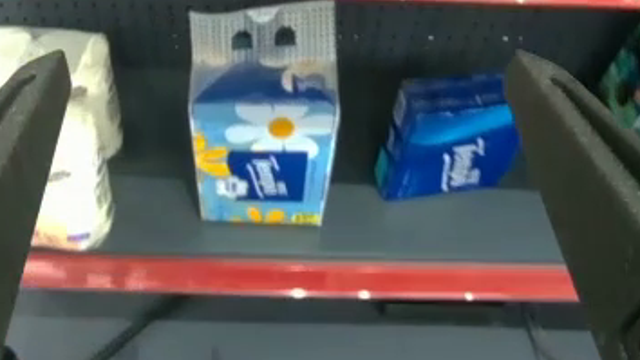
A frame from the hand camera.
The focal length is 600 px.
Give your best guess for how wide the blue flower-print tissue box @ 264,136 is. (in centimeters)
13.2 cm
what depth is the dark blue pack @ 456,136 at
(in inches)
23.8 in
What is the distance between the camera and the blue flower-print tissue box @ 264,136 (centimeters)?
55.0 cm
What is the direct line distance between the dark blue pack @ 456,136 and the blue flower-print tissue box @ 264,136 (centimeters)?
20.2 cm
